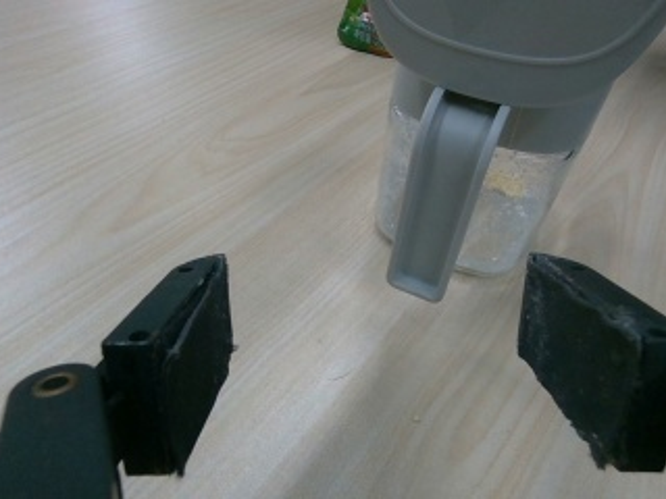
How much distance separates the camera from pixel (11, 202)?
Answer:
8.9 inches
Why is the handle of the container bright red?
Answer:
The handle isn't red; it's grey.
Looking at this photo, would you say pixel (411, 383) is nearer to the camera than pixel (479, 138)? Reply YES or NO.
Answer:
NO
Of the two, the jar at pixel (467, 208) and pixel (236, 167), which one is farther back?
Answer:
Pixel (236, 167)
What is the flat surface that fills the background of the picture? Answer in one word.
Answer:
Table
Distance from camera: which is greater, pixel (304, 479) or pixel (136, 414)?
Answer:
Pixel (304, 479)
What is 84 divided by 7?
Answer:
It's 12
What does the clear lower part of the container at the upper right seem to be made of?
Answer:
It seems to be made of clear plastic or glass.
